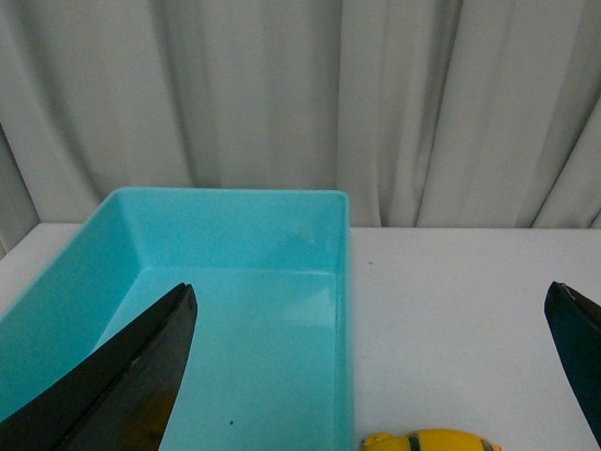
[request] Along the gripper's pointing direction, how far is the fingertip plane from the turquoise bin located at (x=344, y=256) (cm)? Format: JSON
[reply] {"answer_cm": 22.4}
